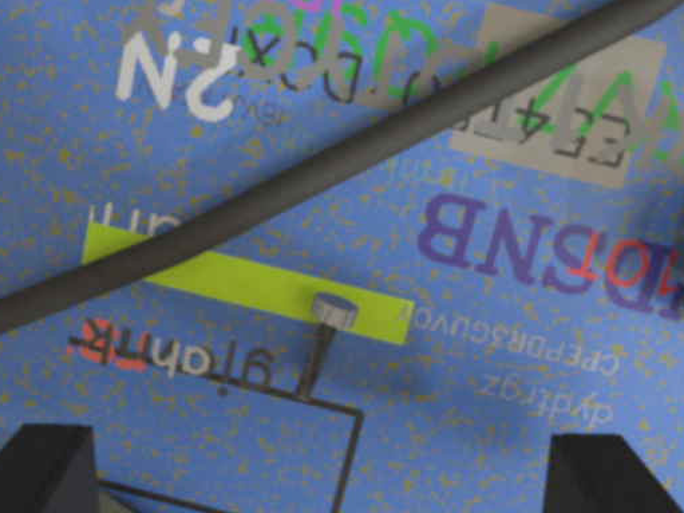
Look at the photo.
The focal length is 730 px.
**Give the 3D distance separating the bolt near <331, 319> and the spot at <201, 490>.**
4.1 cm

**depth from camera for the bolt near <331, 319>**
11.2 cm

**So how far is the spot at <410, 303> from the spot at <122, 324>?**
4.8 cm

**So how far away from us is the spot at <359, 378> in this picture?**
12.1 cm

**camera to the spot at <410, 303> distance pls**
11.8 cm

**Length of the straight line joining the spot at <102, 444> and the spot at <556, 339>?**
7.9 cm

